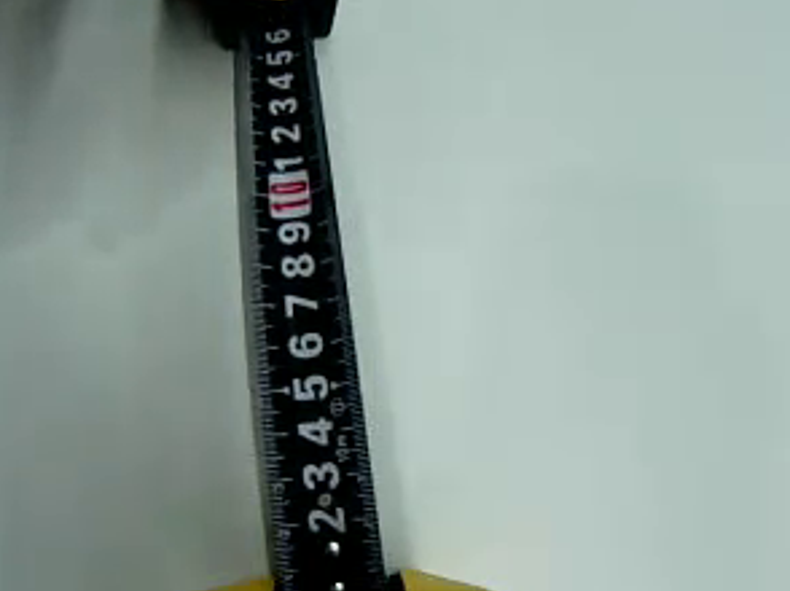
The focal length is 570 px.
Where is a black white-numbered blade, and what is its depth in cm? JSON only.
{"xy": [315, 463], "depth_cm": 11.6}
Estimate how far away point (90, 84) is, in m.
0.172
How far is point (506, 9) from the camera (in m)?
0.177
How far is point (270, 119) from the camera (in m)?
0.142
